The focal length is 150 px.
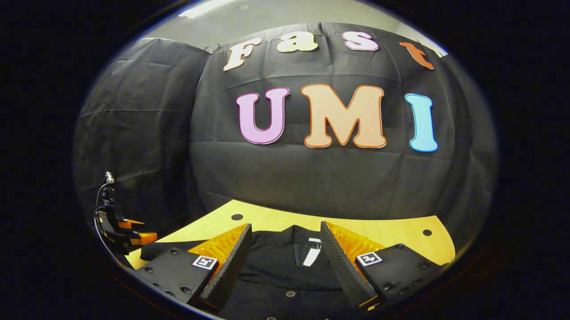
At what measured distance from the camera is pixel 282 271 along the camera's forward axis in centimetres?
31.6

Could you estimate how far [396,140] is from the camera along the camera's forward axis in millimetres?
462

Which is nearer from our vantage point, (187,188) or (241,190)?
(241,190)

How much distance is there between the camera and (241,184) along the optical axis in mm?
797

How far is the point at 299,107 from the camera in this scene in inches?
23.02

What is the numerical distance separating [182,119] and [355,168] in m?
1.112

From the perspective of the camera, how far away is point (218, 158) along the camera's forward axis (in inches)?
32.20

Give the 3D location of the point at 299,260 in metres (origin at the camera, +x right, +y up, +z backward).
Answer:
(0.051, -0.293, -0.364)

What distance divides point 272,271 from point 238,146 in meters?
0.668

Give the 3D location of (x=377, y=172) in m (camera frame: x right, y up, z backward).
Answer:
(0.401, 0.008, -0.525)

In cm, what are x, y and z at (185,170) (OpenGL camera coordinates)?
(-72.0, 2.8, -91.7)

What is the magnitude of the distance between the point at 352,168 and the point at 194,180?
103.7cm

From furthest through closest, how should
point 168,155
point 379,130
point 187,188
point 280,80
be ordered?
point 187,188, point 168,155, point 280,80, point 379,130

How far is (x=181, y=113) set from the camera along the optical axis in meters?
0.762

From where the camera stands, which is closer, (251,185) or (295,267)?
(295,267)

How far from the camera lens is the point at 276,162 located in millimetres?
689

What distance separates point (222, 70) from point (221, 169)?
75.7cm

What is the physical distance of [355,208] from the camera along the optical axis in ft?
1.945

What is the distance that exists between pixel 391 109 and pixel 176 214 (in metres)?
1.471

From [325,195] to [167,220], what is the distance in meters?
1.073

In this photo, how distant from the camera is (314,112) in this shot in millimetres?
566

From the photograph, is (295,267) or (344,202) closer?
(295,267)

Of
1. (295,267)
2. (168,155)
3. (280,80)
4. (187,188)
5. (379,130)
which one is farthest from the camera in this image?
(187,188)
